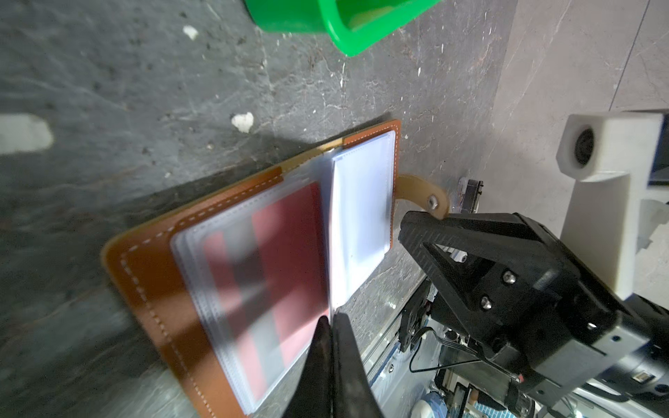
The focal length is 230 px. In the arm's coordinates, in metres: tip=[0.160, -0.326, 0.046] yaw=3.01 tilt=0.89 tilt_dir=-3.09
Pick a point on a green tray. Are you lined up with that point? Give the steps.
Green tray: pixel (356, 26)
Where the gripper would land, going straight down: (282, 298)
Error right in the image ≈ 0.002 m
Error up in the image ≈ 0.098 m
Image right, in the arm's axes = (cos(yaw), sin(yaw)) = (cos(3.01), sin(3.01)) = (-0.991, 0.131)
Image up, in the arm's axes = (-sin(yaw), cos(yaw)) = (-0.131, -0.991)
Move = error right × image right + error up × image up = 0.002 × (-0.991, 0.131) + 0.098 × (-0.131, -0.991) = (-0.015, -0.097) m
Goal = tip + move = (0.160, -0.326) + (-0.015, -0.097) = (0.145, -0.423) m
Distance to move = √((-0.015)² + (-0.097)²) = 0.098 m
Lined up (within 0.02 m)? 0.098 ≥ 0.02, so no
